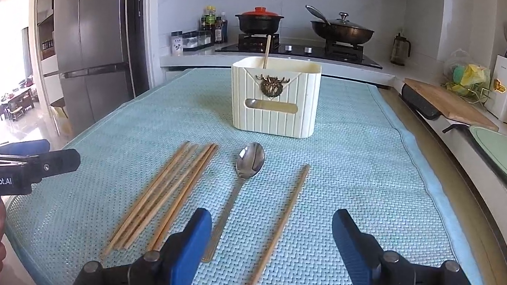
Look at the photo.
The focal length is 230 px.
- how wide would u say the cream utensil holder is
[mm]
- approx. 153 millimeters
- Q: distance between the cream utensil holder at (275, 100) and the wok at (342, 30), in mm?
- approx. 717 millimeters
